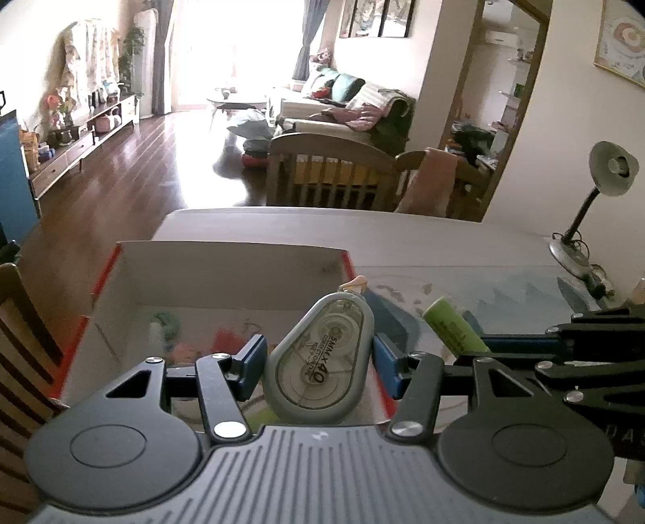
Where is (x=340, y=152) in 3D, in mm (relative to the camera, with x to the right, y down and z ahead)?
(73, -402, 991)

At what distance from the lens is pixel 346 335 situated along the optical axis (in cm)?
16.0

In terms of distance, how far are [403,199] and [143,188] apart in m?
1.986

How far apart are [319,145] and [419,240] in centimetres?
55.5

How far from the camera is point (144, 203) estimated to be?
1.904m

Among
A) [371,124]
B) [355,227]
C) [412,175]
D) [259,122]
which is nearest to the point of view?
[355,227]

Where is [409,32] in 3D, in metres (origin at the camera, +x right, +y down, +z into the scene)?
(0.720, -1.880, 1.771)

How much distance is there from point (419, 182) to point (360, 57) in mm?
2629

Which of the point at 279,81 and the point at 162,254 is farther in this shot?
the point at 279,81

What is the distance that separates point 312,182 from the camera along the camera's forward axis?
191.6 cm

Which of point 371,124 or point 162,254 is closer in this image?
point 162,254

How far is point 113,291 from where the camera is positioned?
0.280 m

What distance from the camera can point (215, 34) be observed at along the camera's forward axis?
3.248 meters

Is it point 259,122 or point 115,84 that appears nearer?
point 259,122

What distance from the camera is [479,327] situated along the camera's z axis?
0.442 meters

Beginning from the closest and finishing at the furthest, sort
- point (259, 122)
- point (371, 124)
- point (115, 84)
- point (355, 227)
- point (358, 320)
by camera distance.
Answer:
point (358, 320) < point (355, 227) < point (371, 124) < point (259, 122) < point (115, 84)

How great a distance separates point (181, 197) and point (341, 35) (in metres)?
3.235

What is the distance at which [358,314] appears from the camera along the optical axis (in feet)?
0.557

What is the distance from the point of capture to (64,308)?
112.6 centimetres

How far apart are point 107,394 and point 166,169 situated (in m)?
2.765

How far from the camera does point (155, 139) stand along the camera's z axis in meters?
2.887

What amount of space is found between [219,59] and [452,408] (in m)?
4.872

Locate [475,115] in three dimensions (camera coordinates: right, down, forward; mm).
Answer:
(2601, -2567, 4082)
